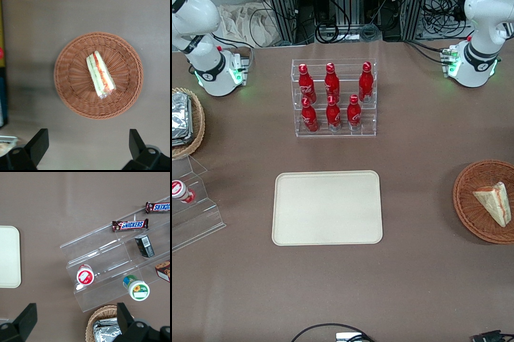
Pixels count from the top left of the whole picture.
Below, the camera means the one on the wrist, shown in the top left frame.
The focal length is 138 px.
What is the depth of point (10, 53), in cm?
48.9
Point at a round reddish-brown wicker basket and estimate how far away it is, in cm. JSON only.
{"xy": [67, 89], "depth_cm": 49.7}
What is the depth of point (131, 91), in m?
0.474
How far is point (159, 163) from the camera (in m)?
0.097
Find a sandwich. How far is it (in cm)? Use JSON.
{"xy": [100, 74], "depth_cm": 40.7}
